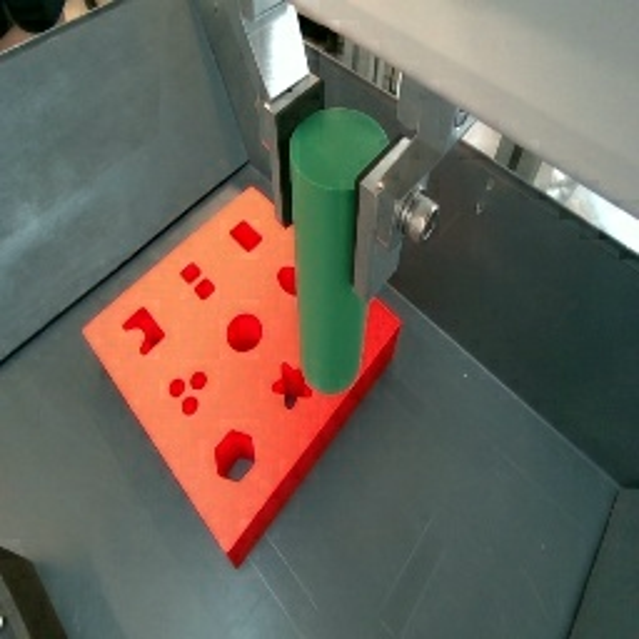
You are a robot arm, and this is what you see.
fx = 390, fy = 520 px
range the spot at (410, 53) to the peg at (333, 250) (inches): 2.3
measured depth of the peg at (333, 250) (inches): 5.1
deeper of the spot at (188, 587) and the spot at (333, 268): spot at (188, 587)
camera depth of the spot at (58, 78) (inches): 17.8
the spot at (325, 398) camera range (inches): 13.9
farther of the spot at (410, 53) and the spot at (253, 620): spot at (253, 620)
